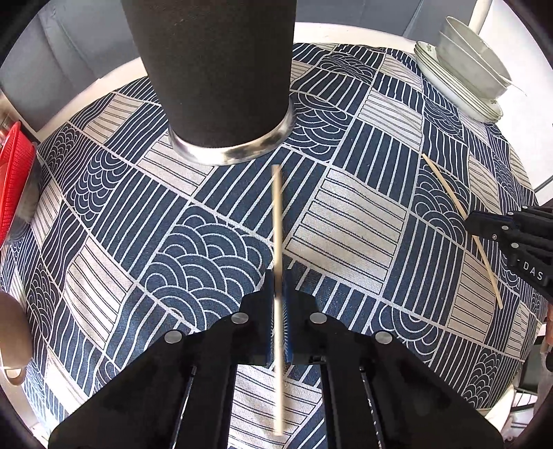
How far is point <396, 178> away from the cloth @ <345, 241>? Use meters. 0.078 meters.
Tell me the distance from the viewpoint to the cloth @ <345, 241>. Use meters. 0.139 meters.
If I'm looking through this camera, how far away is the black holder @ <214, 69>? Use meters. 0.088 meters.
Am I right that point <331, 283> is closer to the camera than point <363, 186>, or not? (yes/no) Yes.
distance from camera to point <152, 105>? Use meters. 0.187 meters.
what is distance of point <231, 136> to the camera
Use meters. 0.141 meters.
